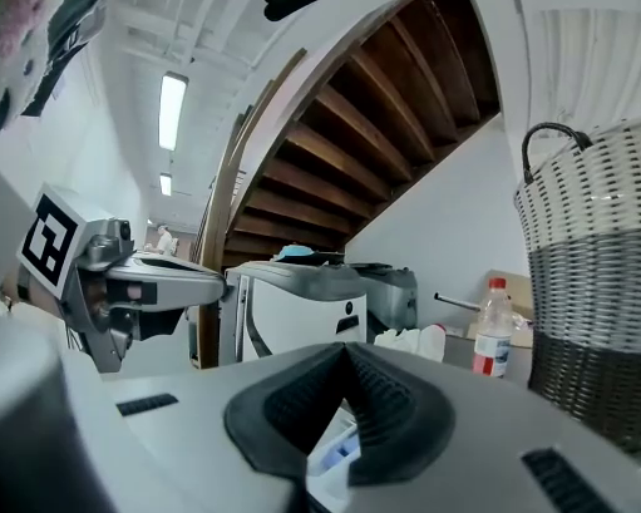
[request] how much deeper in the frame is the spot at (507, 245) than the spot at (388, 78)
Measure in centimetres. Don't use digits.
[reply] nineteen centimetres
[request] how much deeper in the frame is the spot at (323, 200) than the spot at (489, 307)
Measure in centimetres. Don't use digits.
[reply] one hundred twenty-six centimetres
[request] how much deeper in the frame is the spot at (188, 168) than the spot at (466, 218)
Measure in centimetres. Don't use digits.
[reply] one hundred forty-nine centimetres
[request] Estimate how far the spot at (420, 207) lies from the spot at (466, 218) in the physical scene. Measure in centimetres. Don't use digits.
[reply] forty-two centimetres
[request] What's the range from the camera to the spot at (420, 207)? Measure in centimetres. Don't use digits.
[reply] one hundred fifty-three centimetres
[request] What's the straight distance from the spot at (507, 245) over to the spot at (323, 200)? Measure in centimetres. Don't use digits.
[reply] one hundred fifty-four centimetres
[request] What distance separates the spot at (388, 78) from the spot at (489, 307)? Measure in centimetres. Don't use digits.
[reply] one hundred thirty-four centimetres
